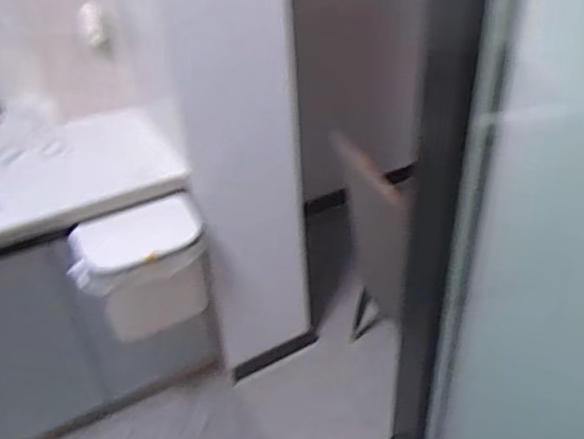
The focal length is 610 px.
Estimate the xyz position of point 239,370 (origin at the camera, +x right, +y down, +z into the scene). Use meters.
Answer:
(-0.152, 0.472, 1.928)

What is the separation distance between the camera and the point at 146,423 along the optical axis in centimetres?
188.1

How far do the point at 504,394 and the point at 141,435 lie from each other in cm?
107.2

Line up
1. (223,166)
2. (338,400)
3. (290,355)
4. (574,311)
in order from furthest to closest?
(290,355) → (338,400) → (223,166) → (574,311)

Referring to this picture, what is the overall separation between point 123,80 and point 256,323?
0.757 meters

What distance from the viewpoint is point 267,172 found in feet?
5.346

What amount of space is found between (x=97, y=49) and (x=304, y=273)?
2.563 ft

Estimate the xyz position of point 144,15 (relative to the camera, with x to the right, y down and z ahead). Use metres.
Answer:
(-0.320, -0.459, 1.478)

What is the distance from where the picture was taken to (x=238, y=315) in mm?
1794

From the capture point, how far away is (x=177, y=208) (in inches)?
54.98

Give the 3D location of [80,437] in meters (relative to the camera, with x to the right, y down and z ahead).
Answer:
(-0.632, 0.671, 1.971)

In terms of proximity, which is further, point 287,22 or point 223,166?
point 223,166

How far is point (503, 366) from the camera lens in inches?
55.81

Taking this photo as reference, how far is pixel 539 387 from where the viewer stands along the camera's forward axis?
1.388 m

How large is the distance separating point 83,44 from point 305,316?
3.111 feet

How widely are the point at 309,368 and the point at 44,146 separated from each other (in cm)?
94.4

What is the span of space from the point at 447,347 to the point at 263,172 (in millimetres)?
1184

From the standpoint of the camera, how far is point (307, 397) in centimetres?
181.5

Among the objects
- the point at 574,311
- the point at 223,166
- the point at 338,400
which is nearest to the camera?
the point at 574,311

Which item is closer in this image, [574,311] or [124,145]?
[574,311]

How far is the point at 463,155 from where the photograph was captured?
35.5cm

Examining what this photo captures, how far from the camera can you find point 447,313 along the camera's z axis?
444mm

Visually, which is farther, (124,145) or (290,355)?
(290,355)
